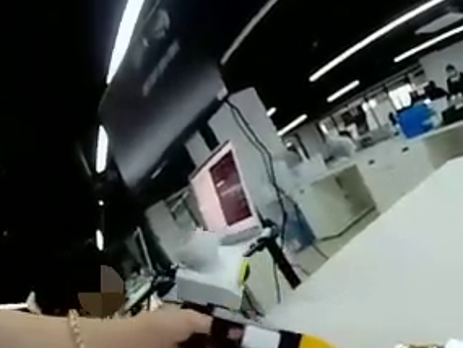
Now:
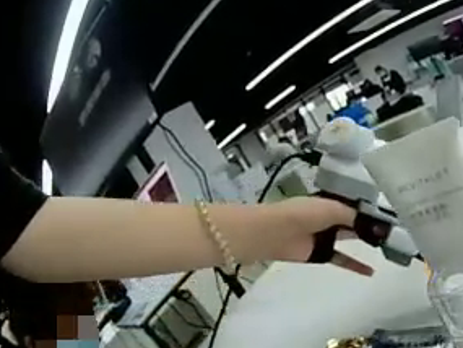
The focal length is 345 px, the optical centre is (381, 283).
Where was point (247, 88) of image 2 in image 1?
[311, 79]
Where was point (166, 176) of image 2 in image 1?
[230, 155]
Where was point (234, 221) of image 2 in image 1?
moved
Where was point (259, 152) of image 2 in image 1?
[318, 143]
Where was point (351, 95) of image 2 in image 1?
[414, 95]
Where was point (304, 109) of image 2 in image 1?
[366, 105]
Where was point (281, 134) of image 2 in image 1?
[342, 128]
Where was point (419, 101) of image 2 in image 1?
out of view
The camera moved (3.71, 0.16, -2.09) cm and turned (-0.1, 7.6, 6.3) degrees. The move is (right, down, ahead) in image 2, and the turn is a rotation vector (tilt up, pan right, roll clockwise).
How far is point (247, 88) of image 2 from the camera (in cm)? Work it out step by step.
Same point in image 1: (311, 79)
Lens distortion: too large to triangulate
Depth ~ 442.2 cm
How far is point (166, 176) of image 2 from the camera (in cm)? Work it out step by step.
Same point in image 1: (230, 155)
Lens distortion: too large to triangulate
Depth ~ 68.4 cm
